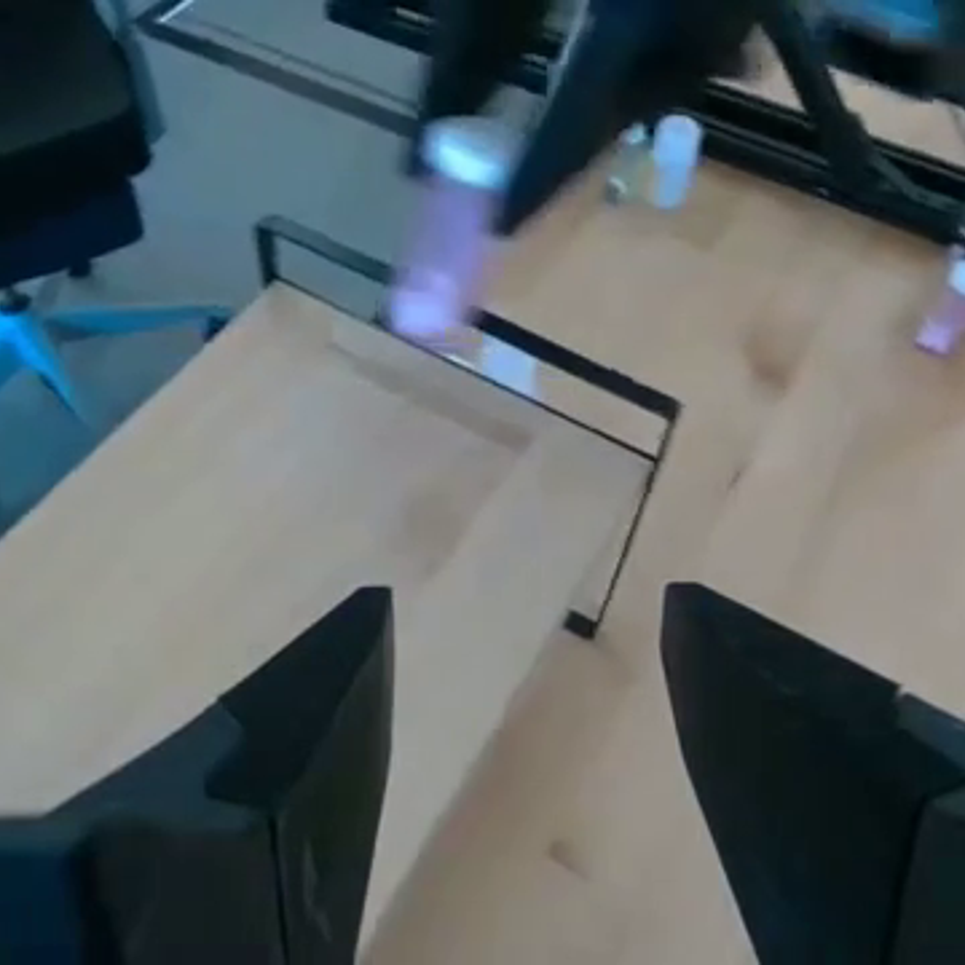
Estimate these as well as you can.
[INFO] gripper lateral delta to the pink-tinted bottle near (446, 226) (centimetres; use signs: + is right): -1.3
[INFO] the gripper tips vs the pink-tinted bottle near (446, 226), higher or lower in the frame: lower
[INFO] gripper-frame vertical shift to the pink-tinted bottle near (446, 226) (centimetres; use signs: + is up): 3.7
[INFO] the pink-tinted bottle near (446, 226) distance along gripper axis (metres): 0.149
